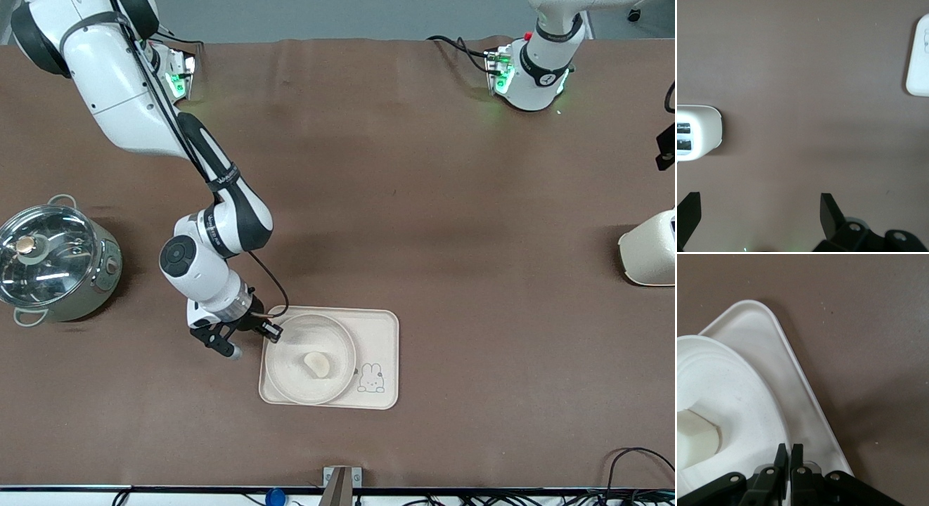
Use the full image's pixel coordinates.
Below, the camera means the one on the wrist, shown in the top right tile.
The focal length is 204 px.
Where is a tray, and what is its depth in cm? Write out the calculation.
Position in the image: (925, 58)
Endpoints: (922, 17), (922, 96)
Apparent size = 96 - 17 = 79 px
True size ~ 21.6 cm
Depth = focal length * true size / apparent size = 204 * 21.6 / 79 = 55.8 cm
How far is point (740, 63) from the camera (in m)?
0.61
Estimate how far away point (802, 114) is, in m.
0.62
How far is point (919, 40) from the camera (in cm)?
56.5
